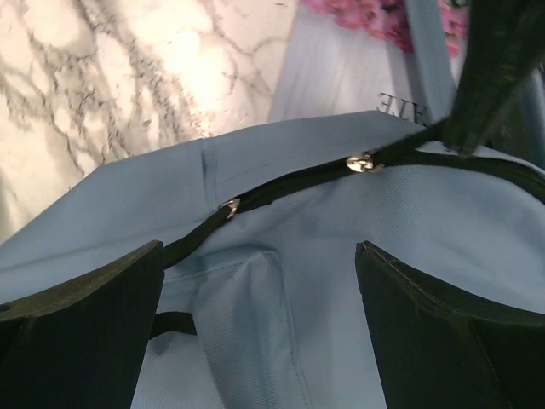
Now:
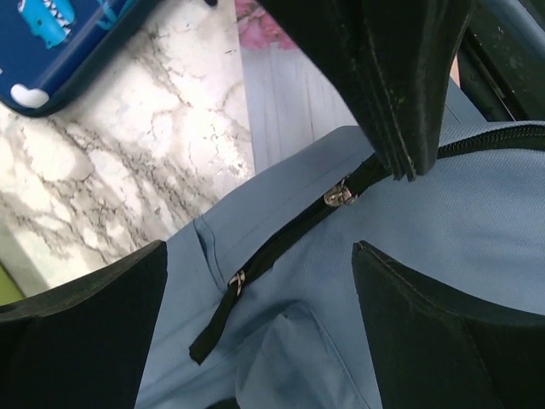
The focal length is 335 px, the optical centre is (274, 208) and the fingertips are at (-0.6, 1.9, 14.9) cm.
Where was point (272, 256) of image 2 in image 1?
[273, 195]
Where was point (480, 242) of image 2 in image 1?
[448, 253]
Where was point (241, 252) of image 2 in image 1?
[243, 182]
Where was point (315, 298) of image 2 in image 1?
[288, 254]
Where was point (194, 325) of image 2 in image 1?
[169, 234]
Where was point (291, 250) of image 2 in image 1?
[293, 195]
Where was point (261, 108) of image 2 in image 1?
[294, 69]
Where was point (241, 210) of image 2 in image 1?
[255, 144]
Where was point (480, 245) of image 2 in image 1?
[447, 256]
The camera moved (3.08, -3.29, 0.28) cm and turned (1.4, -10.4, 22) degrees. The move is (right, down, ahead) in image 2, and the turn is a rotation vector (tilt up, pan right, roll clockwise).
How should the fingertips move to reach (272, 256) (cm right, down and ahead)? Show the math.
In image 1: (273, 195)
Lens distortion: small
With the camera's turn undone = (273, 195) rotated by (-1.4, 10.4, -22) degrees = (330, 193)
Shift in y = 193 − 256 = -63 px
Pixels from centre = 193 − 208 = -15 px
Depth = (focal length × move down − pixels from centre × move ahead) ÷ shift = (335 × (-3.29) − (-15) × 0.28) ÷ (-63) = (-1102.15 − (-4.2)) ÷ (-63) = -1097.95 ÷ (-63) = 17.4 cm
Right of the camera = (x − centre x) × depth ÷ focal length = (272 − 274) × 17.4 ÷ 335 = -0.1 cm
Down from the camera = (y − centre y) × depth ÷ focal length = (256 − 208) × 17.4 ÷ 335 = 2.5 cm
From the fingertips = (right, down, depth) − fingertips = (-0.1, 2.5, 17.4) − (-0.6, 1.9, 14.9) = (0.5, 0.6, 2.5) cm
Between the fingers? no
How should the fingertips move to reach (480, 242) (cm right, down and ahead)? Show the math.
In image 1: (448, 253)
Lens distortion: small
With the camera's turn undone = (448, 253) rotated by (-1.4, 10.4, -22) degrees = (540, 178)
Shift in y = 178 − 242 = -64 px
Pixels from centre = 178 − 208 = -30 px
Depth = (focal length × move down − pixels from centre × move ahead) ÷ shift = (335 × (-3.29) − (-30) × 0.28) ÷ (-64) = (-1102.15 − (-8.4)) ÷ (-64) = -1093.75 ÷ (-64) = 17.1 cm
Right of the camera = (x − centre x) × depth ÷ focal length = (480 − 274) × 17.1 ÷ 335 = 10.5 cm
Down from the camera = (y − centre y) × depth ÷ focal length = (242 − 208) × 17.1 ÷ 335 = 1.7 cm
From the fingertips = (right, down, depth) − fingertips = (10.5, 1.7, 17.1) − (-0.6, 1.9, 14.9) = (11.1, -0.2, 2.2) cm
Between the fingers? no
